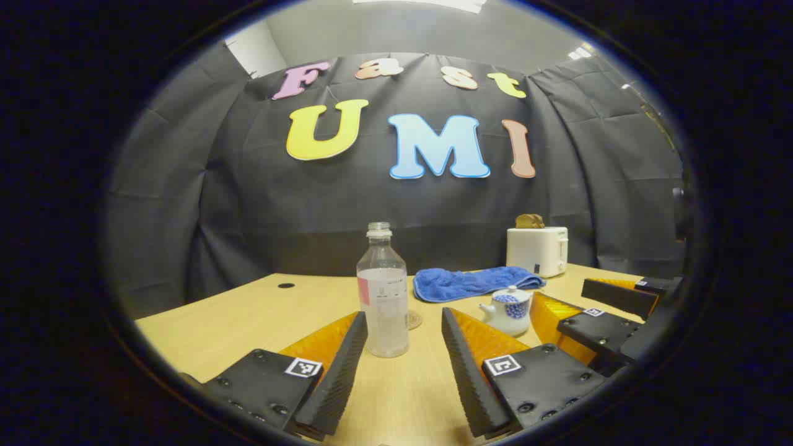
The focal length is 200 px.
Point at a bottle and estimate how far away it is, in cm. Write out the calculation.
Pixel: (381, 268)
Endpoints: (358, 291), (405, 288)
Apparent size = √((405 − 358)² + (291 − 288)²) = 47 px
Physical size ≈ 5.5 cm
Depth = focal length × physical size / apparent size = 200 × 5.5 / 47 = 23.4 cm
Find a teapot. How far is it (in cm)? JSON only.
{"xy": [508, 318], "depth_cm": 22.3}
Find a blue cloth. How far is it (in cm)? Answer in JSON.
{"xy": [442, 285], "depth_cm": 47.6}
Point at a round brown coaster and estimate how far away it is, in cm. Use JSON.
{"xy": [414, 318], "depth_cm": 35.0}
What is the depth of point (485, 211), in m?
0.722
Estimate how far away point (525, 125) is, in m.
0.745
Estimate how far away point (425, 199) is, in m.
0.717
